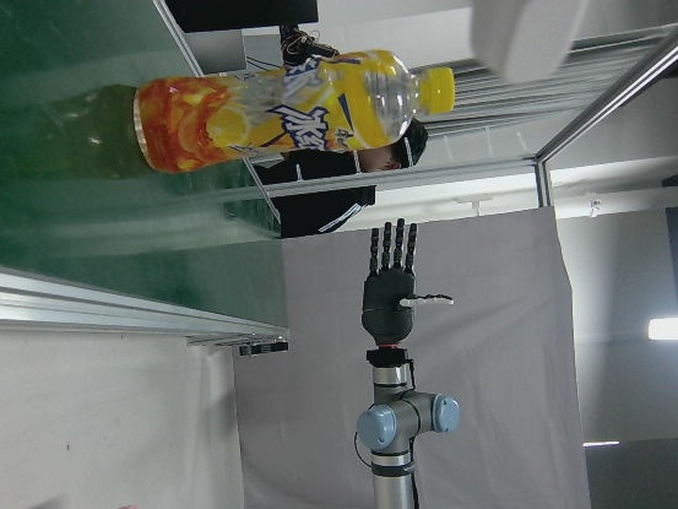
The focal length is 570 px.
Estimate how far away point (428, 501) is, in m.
1.505
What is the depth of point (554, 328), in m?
1.520
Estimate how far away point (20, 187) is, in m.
0.236
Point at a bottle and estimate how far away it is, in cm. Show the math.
Location: (352, 101)
Endpoints: (290, 69), (300, 148)
Apparent size = √((300 - 290)² + (148 - 69)²) = 80 px
Physical size ≈ 5.2 cm
Depth = focal length × physical size / apparent size = 570 × 5.2 / 80 = 37.0 cm
